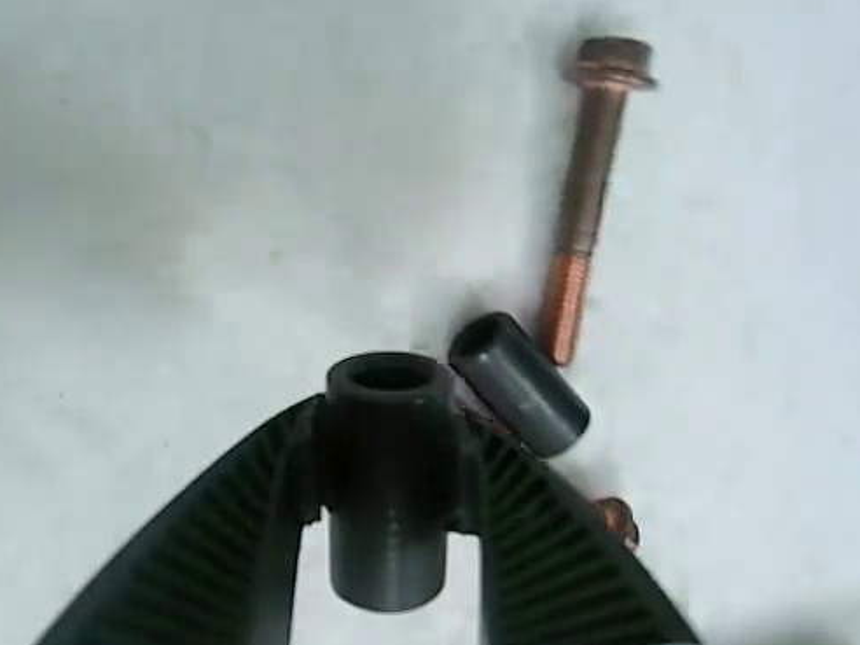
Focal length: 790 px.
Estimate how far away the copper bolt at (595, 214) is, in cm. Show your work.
Actual size ~ 6.9 cm
Edges: (576, 349), (620, 39)
Size in the image = sqrt((620 - 576)**2 + (349 - 39)**2) = 313 px
Depth = focal length * actual size / size in the image = 790 * 6.9 / 313 = 17.4 cm
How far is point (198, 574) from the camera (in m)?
0.094
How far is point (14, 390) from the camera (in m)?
0.151
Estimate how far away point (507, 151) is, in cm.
18.2
